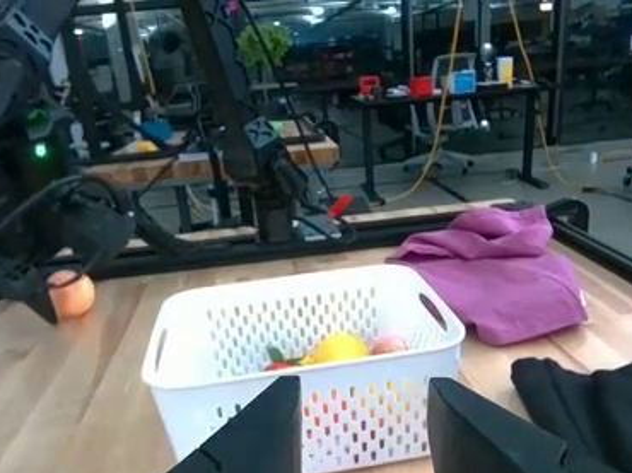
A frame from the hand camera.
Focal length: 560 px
What is the Euclidean distance from the gripper fingertips to the lemon at x=340, y=347 (inches)? -> 11.4
